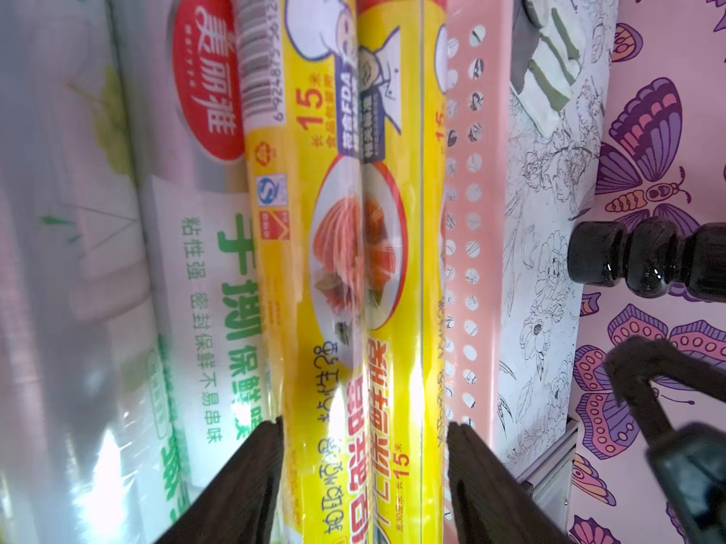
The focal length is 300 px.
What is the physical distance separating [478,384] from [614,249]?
363 millimetres

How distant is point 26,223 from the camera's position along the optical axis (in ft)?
0.266

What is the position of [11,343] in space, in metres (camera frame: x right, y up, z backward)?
(-0.092, -0.018, -0.082)

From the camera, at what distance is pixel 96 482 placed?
0.098 m

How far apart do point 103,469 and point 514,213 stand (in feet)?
1.179

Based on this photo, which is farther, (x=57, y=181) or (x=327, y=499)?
(x=327, y=499)

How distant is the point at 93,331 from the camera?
93 millimetres

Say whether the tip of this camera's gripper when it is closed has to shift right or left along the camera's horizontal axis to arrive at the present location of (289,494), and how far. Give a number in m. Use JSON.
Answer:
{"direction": "left", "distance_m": 0.026}

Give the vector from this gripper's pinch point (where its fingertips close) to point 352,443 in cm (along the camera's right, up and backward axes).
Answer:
(-0.5, -0.8, -1.2)

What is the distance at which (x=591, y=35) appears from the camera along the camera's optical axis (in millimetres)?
413

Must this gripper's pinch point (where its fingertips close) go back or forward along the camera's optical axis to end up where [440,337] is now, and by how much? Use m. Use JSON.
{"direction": "forward", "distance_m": 0.040}

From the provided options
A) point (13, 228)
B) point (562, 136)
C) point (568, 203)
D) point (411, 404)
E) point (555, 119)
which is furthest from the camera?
point (568, 203)

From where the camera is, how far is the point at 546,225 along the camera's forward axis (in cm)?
38.5

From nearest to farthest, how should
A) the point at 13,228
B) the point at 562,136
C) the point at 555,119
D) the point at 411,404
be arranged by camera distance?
1. the point at 13,228
2. the point at 411,404
3. the point at 555,119
4. the point at 562,136

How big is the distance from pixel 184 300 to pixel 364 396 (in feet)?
0.231

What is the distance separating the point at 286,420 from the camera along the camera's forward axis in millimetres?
99

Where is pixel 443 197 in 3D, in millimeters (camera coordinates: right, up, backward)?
(34, 30, -130)

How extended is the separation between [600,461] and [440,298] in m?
0.639

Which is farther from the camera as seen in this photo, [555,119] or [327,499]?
[555,119]

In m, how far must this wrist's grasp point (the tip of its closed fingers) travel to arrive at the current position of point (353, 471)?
0.023

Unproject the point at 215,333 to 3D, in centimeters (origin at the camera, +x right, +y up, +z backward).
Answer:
(-5.3, -2.1, -11.1)

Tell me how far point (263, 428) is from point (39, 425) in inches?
2.43

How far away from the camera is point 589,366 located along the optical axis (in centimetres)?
54.0

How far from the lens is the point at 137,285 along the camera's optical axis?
9.9 centimetres

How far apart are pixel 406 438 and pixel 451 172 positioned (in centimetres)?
13.3

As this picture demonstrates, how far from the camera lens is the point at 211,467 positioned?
0.380 ft

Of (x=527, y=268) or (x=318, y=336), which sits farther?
(x=527, y=268)
